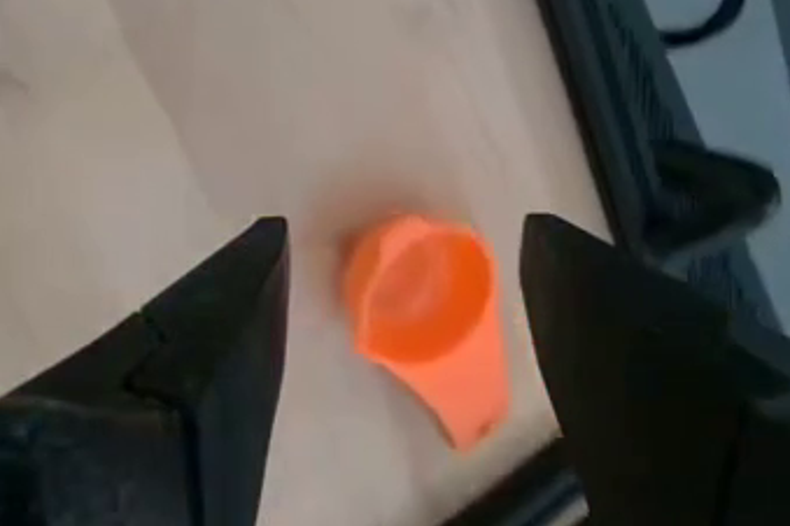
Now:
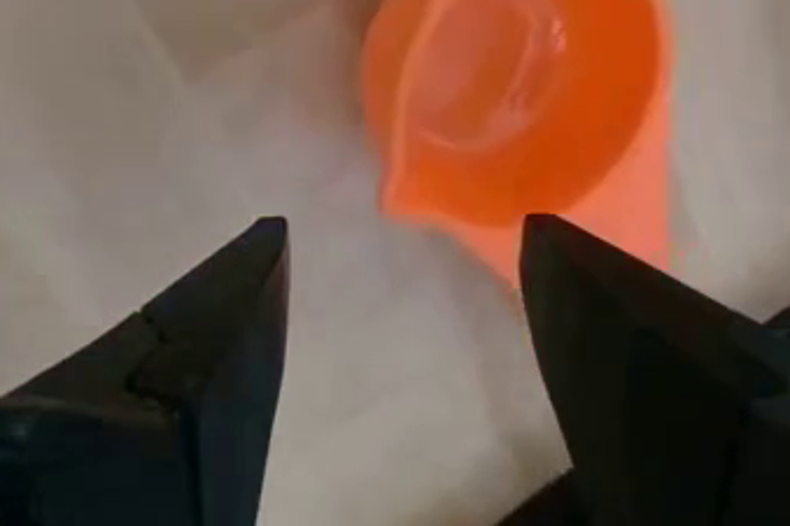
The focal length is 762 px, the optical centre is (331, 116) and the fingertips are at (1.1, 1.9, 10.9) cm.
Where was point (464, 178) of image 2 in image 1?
[395, 340]
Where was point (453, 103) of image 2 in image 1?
[392, 300]
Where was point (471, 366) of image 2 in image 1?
[399, 448]
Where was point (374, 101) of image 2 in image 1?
[352, 294]
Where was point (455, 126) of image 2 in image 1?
[393, 312]
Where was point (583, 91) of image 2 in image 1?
[457, 297]
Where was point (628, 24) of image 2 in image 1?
[476, 270]
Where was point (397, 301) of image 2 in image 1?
[355, 408]
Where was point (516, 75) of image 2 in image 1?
[423, 289]
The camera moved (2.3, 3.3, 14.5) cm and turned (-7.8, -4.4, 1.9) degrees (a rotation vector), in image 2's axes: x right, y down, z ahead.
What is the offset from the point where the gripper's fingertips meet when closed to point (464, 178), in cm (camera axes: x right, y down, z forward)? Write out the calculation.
Match in image 1: (395, 340)
Lens distortion: too large to triangulate
Depth ≈ 14.9 cm
Right of the camera = (x − centre x) × depth / focal length = (464 − 331) × 14.9 / 762 = 2.6 cm
Down from the camera = (y − centre y) × depth / focal length = (178 − 116) × 14.9 / 762 = 1.2 cm
From the fingertips = (right, down, depth) − fingertips = (2.6, 1.2, 14.9) − (1.1, 1.9, 10.9) = (1.5, -0.7, 4.0) cm
Is that point where the fingertips would close? no
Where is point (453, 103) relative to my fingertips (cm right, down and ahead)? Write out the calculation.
Match in image 1: (392, 300)
Lens distortion: small
With the camera's turn undone = (392, 300) rotated by (7.8, 4.4, -1.9) degrees = (454, 191)
Shift in y = 191 − 103 = 88 px
Pixels from centre = 191 − 116 = 75 px
Depth = (focal length × move down − pixels from centre × move ahead) / shift = (762 × 3.3 − 75 × 14.5) / 88 = (2514.6 − 1087.5) / 88 = 1427.1 / 88 = 16.2 cm
Right of the camera = (x − centre x) × depth / focal length = (453 − 331) × 16.2 / 762 = 2.6 cm
Down from the camera = (y − centre y) × depth / focal length = (103 − 116) × 16.2 / 762 = -0.3 cm
From the fingertips = (right, down, depth) − fingertips = (2.6, -0.3, 16.2) − (1.1, 1.9, 10.9) = (1.5, -2.2, 5.3) cm
Is that point where the fingertips would close? no
